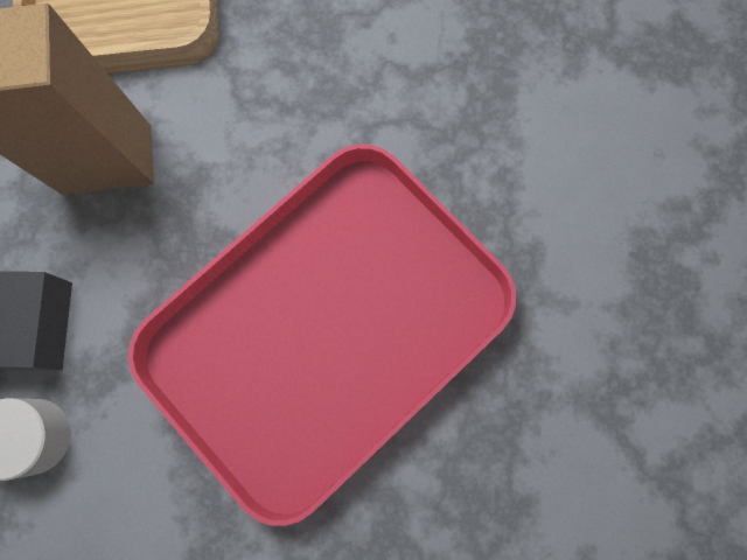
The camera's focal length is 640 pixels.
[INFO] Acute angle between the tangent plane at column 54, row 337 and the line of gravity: 0 degrees
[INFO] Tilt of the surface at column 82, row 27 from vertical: 90 degrees
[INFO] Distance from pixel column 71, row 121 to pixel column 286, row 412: 15.0 centimeters
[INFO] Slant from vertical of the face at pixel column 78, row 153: 0 degrees
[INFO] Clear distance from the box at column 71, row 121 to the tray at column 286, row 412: 5.6 centimeters
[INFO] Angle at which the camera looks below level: 79 degrees
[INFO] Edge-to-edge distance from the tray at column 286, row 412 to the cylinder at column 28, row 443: 4.0 centimeters
